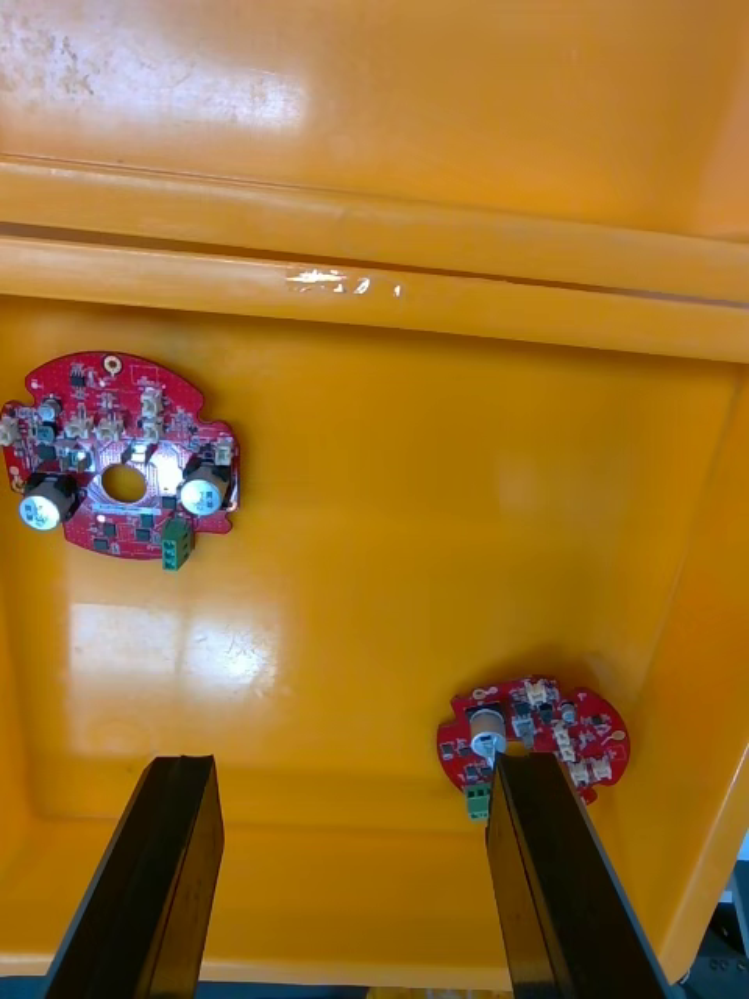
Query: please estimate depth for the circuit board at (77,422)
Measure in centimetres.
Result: roughly 22.9 centimetres
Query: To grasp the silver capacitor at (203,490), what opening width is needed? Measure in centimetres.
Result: roughly 1.5 centimetres
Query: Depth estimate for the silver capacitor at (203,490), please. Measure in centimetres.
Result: roughly 22.6 centimetres
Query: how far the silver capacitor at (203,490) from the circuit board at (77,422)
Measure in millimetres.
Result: roughly 55 millimetres
